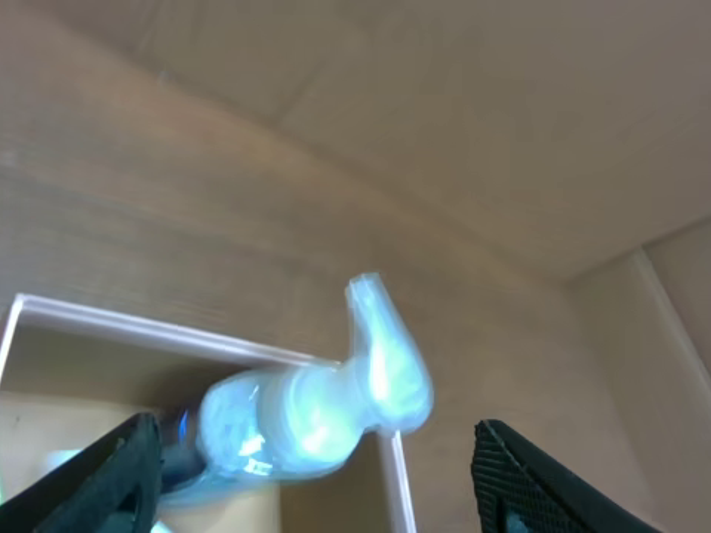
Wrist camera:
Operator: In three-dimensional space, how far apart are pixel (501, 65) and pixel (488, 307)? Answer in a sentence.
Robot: A string stretched from pixel (501, 65) to pixel (488, 307) would measure 12.1 inches.
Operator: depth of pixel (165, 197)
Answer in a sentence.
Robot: Seen from the camera, pixel (165, 197) lies at a depth of 13.7 inches.
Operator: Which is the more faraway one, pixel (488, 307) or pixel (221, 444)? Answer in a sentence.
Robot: Checking pixel (488, 307) against pixel (221, 444), the farther from the camera turns out to be pixel (488, 307).
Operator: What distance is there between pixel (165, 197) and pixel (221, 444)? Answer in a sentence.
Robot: In the real scene, pixel (165, 197) and pixel (221, 444) are separated by 8.8 inches, point to point.
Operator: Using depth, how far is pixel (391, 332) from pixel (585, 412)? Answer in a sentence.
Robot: The estimated distance from pixel (585, 412) to pixel (391, 332) is 25.5 inches.
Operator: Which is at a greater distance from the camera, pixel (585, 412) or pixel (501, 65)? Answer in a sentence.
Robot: Of pixel (585, 412) and pixel (501, 65), the camera is farther from pixel (585, 412).
